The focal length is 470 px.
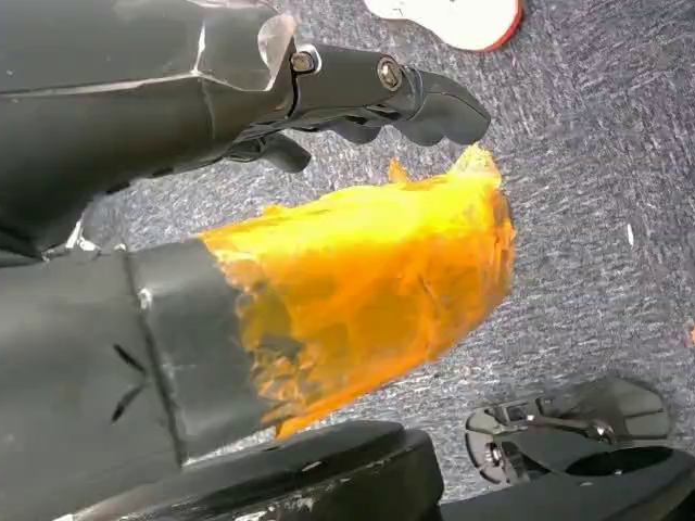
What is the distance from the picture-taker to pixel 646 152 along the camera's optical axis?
20.78 inches

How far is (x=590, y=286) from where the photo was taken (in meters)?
0.548

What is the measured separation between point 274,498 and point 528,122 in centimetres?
62.2

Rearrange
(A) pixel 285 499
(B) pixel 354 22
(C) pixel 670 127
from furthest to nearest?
(B) pixel 354 22 → (C) pixel 670 127 → (A) pixel 285 499

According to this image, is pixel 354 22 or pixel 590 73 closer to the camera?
pixel 590 73

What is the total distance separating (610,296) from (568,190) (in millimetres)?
142

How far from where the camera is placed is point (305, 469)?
0.112 meters

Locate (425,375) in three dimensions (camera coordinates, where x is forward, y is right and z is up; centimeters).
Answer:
(66.3, 11.2, -16.5)

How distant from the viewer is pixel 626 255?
1.736 ft

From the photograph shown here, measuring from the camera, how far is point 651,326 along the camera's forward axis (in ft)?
1.665

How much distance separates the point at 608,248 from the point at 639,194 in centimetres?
7.0

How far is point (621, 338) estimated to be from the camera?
523 millimetres

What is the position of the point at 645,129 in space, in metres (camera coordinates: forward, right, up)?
(0.530, 0.353, 0.155)

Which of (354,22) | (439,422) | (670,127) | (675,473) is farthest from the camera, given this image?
(354,22)

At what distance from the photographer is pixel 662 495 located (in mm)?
158

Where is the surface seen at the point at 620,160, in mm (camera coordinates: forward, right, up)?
(544, 330, 121)

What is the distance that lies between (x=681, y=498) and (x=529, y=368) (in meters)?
0.434

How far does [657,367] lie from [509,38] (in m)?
0.470

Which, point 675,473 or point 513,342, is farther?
point 513,342

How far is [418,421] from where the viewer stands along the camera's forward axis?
25.98 inches

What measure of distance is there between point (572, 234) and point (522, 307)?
0.111 meters

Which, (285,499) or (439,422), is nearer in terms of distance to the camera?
(285,499)

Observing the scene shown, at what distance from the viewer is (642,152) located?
0.530 metres
